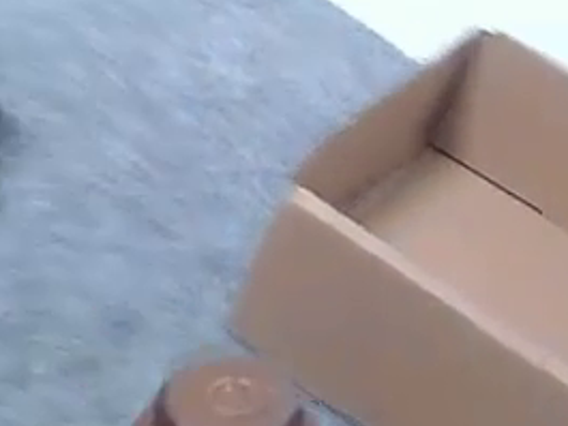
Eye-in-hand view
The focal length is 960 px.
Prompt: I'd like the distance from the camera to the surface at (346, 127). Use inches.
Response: 13.6 inches.

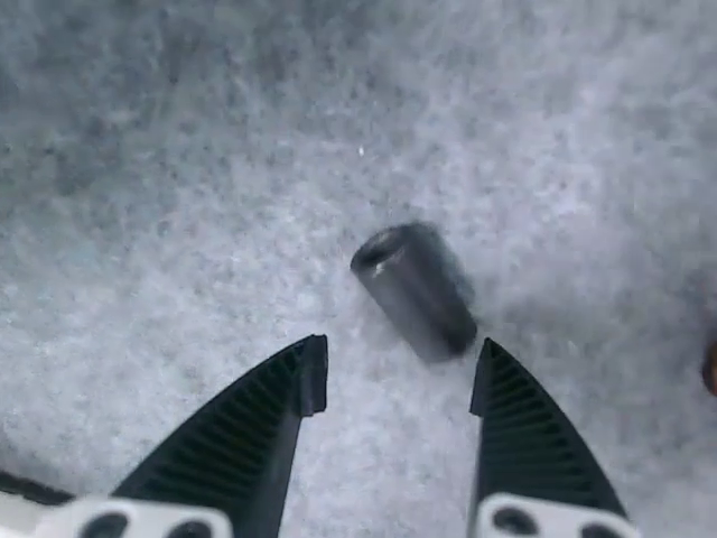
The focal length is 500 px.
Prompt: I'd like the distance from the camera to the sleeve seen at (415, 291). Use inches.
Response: 4.8 inches.

